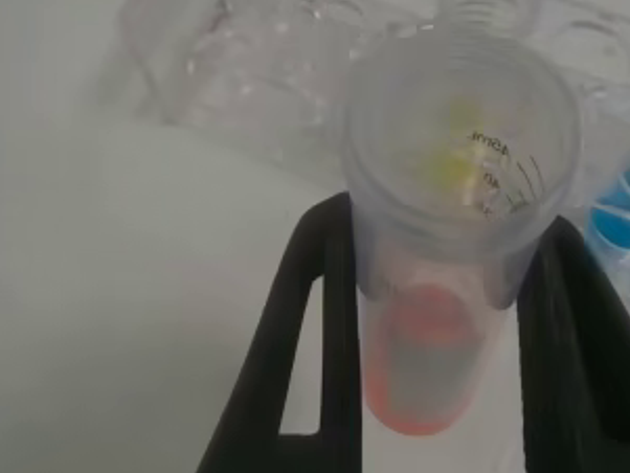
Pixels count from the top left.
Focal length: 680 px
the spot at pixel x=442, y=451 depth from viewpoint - 26 centimetres
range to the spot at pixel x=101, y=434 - 28 centimetres
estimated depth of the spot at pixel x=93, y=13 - 36 centimetres
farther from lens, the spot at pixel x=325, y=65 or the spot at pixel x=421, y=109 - The spot at pixel x=325, y=65
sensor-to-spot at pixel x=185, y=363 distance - 28 centimetres
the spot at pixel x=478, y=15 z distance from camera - 21 centimetres
